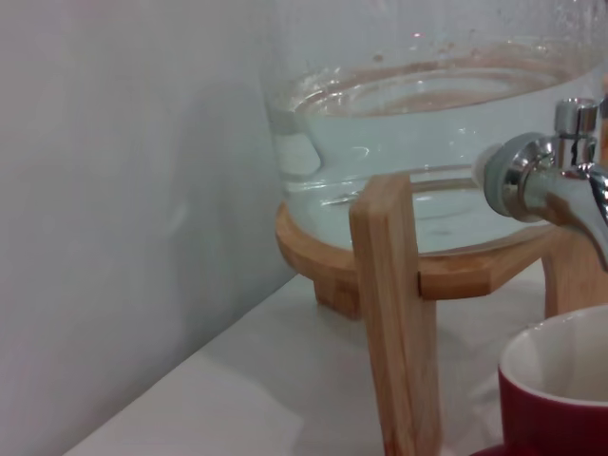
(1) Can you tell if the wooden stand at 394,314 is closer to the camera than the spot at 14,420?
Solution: yes
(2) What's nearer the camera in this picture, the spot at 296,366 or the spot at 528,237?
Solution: Going with the spot at 528,237.
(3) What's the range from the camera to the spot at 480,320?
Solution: About 14.1 inches.
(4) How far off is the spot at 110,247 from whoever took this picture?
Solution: The camera is 12.8 inches from the spot at 110,247.
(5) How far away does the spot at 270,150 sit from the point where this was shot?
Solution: The spot at 270,150 sits about 16.3 inches away.
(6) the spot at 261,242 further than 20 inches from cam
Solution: no
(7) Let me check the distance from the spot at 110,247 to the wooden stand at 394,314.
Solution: Approximately 7.2 inches.
